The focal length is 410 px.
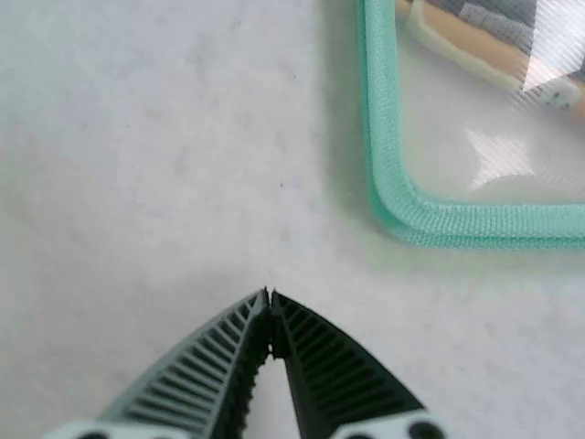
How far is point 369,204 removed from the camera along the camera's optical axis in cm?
19.7

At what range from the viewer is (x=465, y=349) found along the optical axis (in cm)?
19.1

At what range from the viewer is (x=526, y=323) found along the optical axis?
0.194 metres

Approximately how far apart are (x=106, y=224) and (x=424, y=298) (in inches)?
5.92

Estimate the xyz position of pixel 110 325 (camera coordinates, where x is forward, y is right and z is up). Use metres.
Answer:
(0.181, -0.080, -0.046)

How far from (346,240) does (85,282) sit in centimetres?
11.9

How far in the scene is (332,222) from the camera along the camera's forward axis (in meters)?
0.195

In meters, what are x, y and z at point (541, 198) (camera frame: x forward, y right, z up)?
(0.203, 0.122, 0.011)

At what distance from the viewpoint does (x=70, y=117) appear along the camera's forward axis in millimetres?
195

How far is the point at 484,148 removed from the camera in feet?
0.684

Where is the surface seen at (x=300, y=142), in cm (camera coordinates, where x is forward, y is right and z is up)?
(19.8, 0.3, 3.7)

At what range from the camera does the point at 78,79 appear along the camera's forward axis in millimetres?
198

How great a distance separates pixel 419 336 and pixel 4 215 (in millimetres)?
196

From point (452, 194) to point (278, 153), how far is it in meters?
0.088

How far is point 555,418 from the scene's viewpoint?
18.7 cm

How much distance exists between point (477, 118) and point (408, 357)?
0.124 meters

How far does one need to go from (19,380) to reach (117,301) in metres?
0.052

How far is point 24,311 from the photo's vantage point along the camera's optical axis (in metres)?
0.180
